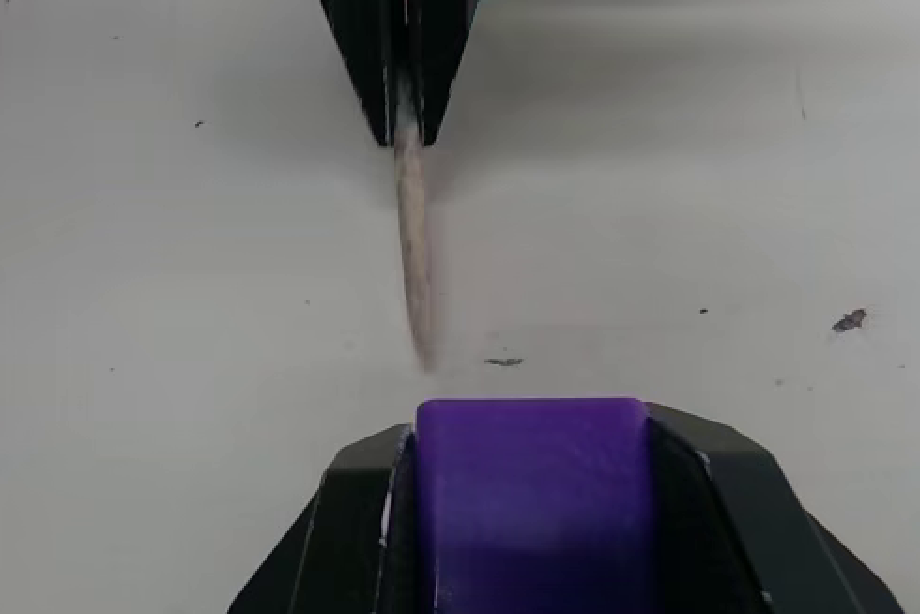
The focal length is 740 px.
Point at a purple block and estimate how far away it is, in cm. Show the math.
Location: (536, 489)
Endpoints: (417, 523), (653, 517)
Apparent size = √((653 − 417)² + (523 − 517)²) = 236 px
Actual size ≈ 2.6 cm
Distance from the camera = focal length × actual size / apparent size = 740 × 2.6 / 236 = 8.2 cm
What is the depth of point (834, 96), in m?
0.15
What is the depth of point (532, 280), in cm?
12.6
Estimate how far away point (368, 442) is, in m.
0.09
